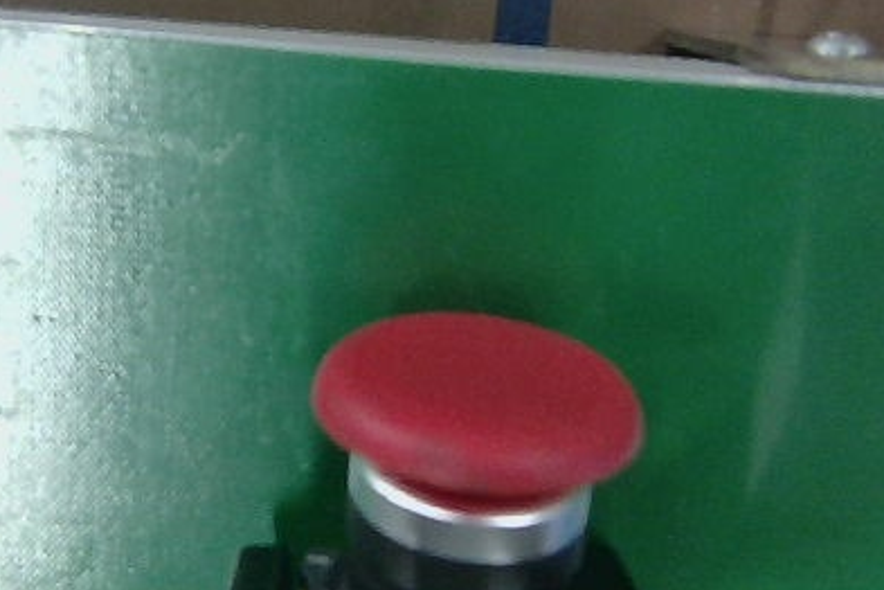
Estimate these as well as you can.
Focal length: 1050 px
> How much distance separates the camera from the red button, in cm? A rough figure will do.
I'd say 12 cm.
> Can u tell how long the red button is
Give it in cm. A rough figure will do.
My estimate is 4 cm.
